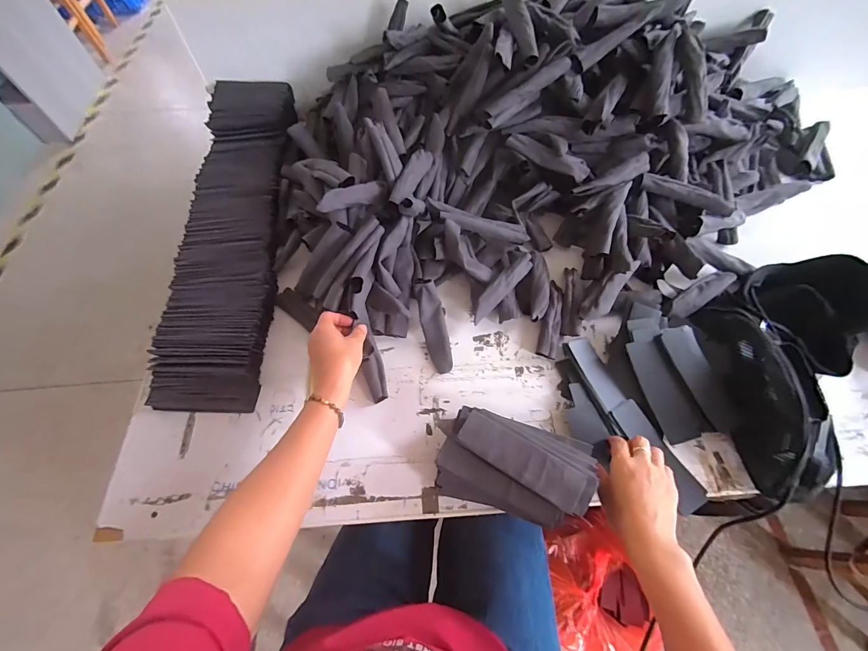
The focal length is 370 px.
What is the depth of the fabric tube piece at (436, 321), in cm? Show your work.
Opposite edges: (425, 280), (444, 374)
Actual size ≈ 15.0 cm
Size in the image = √((444 − 425)² + (374 − 280)²) = 96 px
Depth = focal length × actual size ÷ size in the image = 370 × 15.0 ÷ 96 = 57.8 cm
